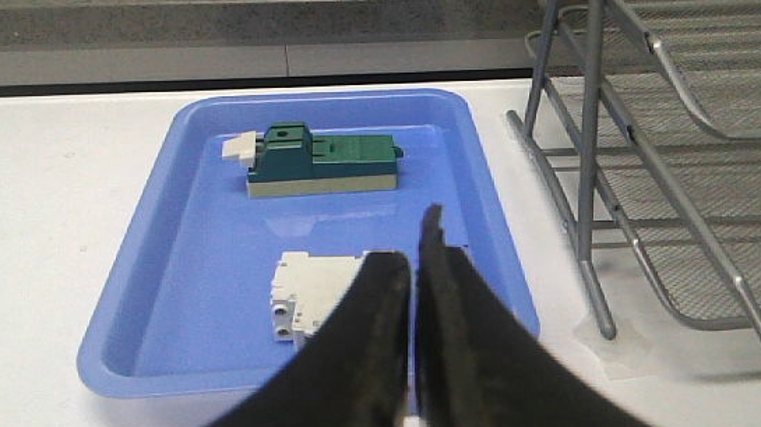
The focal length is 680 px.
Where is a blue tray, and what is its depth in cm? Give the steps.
Location: (176, 251)
Opposite edges: (112, 266), (496, 191)
Size in pixels = √((496 − 112)² + (266 − 191)²) = 391 px
True size ≈ 26.8 cm
Distance = focal length × true size / size in pixels = 680 × 26.8 / 391 = 46.6 cm
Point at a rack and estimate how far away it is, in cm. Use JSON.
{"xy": [594, 83], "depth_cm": 42.6}
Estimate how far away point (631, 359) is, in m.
0.420
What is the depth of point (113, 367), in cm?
38.4
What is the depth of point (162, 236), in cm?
49.1
